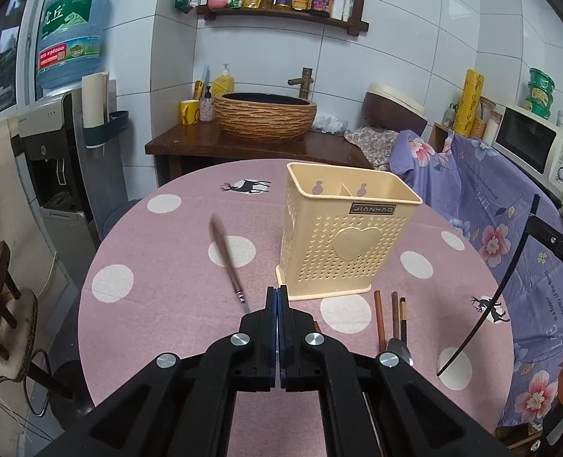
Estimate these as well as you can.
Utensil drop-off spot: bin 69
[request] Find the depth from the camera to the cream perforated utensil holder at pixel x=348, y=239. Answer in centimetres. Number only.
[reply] 23.6
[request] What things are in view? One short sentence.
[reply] A cream perforated holder and several utensils are on a pink table, with a woven basin, a water dispenser and a microwave behind.
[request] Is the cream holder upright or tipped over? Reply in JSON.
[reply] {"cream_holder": "upright"}
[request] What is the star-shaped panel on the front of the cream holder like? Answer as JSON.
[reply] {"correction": "The panel is heart-shaped, not star-shaped", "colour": "cream"}
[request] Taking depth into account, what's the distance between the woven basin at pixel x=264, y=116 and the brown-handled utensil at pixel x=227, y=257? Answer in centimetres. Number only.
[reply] 51.0
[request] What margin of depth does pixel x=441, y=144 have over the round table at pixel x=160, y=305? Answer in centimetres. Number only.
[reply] 73.7
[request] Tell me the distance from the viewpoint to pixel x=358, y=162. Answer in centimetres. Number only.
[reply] 74.4
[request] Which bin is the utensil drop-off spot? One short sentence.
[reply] The utensil drop-off spot is bin 69.
